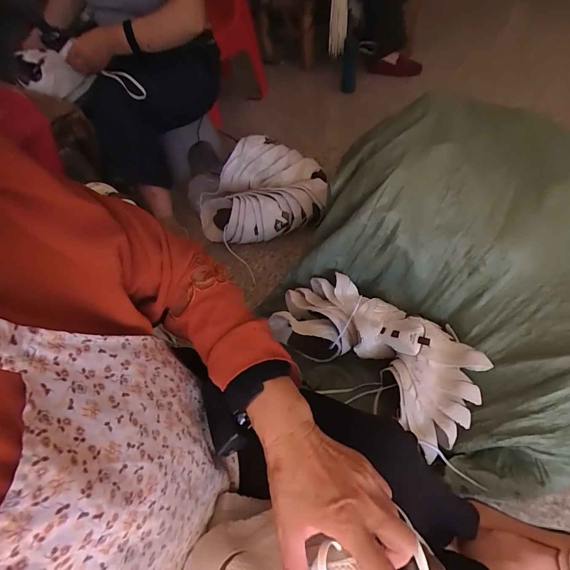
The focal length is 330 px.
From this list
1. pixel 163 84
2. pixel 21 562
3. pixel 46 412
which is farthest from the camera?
pixel 163 84

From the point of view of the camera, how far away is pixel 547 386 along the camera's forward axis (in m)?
0.605

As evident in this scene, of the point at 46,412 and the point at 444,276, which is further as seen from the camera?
the point at 444,276

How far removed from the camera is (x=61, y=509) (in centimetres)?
16.8

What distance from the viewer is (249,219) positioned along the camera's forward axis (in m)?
0.966

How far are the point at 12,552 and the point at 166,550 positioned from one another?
128mm

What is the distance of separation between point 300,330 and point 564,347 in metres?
0.489

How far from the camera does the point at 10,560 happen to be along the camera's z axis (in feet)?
0.493

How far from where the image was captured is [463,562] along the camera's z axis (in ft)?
1.545

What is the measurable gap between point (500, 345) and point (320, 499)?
0.583 meters

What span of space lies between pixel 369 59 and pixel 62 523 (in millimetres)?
1400

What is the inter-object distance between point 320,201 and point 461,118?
399mm

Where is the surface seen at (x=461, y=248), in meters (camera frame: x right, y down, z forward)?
(0.374, -0.077, 0.707)

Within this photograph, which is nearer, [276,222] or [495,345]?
[495,345]

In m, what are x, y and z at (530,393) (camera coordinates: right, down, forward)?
(0.454, 0.201, 0.618)

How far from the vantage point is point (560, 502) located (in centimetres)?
64.3

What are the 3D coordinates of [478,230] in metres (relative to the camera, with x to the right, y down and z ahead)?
(0.398, -0.112, 0.686)

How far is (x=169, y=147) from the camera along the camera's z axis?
3.316 ft

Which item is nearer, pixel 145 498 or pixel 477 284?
pixel 145 498

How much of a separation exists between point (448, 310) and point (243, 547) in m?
0.644

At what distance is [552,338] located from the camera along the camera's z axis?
2.044 ft

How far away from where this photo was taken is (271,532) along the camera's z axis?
314mm

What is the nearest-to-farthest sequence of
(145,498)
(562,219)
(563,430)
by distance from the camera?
1. (145,498)
2. (563,430)
3. (562,219)
